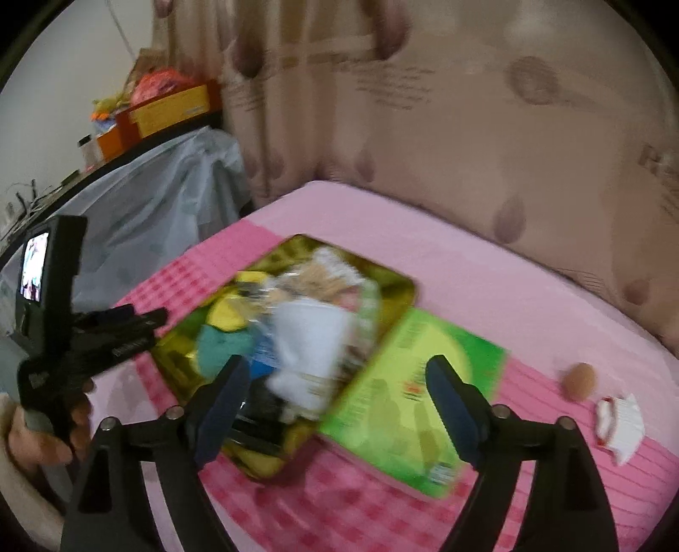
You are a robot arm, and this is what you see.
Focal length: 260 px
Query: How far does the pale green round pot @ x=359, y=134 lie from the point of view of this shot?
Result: The camera can't see the pale green round pot from here.
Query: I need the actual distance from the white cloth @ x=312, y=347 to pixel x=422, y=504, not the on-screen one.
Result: 15.9 centimetres
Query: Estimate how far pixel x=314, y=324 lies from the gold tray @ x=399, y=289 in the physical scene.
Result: 13.6 centimetres
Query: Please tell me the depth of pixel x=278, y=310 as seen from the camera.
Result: 19.9 centimetres
